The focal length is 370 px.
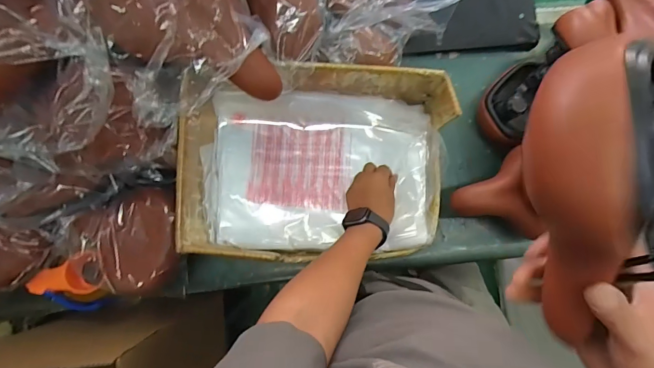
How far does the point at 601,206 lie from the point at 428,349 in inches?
7.22

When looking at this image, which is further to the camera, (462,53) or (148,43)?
(462,53)

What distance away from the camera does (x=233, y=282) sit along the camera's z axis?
74.0 cm

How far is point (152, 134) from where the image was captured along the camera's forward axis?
22.17 inches

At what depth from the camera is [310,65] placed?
0.57 meters

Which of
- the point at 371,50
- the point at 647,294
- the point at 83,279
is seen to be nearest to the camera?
the point at 647,294

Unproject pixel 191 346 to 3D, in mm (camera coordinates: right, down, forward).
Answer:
(-258, 311, 713)

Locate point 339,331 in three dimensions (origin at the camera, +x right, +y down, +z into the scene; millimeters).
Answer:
(15, 173, 429)

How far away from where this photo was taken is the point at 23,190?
22.54 inches

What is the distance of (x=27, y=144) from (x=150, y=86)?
0.548 ft

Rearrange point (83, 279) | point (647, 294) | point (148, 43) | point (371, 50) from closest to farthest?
point (647, 294) → point (148, 43) → point (371, 50) → point (83, 279)

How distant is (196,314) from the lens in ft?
2.40

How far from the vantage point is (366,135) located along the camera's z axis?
72.8 cm

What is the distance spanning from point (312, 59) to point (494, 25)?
479mm

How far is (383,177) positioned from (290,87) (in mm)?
223

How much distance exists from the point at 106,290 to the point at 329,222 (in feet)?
1.35

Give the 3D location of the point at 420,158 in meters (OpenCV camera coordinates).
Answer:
(0.183, -0.050, 0.711)

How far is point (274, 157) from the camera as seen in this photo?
0.72 metres

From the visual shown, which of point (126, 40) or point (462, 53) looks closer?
point (126, 40)

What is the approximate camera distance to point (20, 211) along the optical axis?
584 mm

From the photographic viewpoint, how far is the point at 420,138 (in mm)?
721

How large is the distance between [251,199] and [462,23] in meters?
0.58
